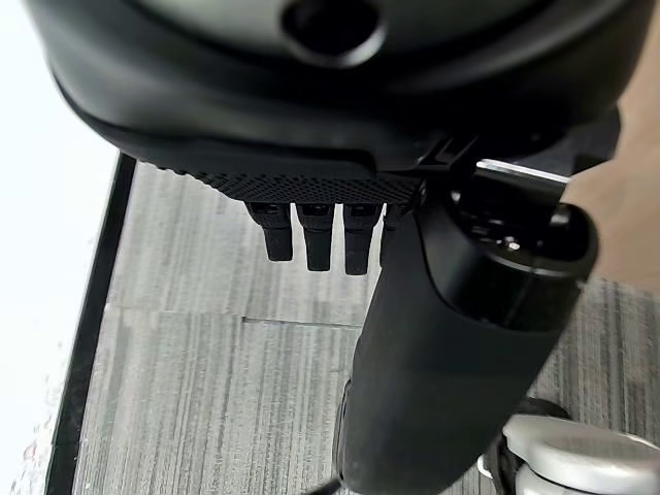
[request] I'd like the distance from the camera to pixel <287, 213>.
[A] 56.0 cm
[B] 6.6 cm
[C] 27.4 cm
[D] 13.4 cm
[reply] D
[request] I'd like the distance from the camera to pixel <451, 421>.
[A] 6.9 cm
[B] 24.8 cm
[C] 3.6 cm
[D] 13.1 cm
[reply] A
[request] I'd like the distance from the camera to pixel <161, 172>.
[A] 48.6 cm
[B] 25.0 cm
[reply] A
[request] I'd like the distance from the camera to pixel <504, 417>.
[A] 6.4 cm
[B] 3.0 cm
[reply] A
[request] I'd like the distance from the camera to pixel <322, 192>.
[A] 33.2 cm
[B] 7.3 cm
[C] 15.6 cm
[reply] B
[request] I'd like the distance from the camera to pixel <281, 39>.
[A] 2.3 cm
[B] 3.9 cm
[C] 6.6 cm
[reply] B
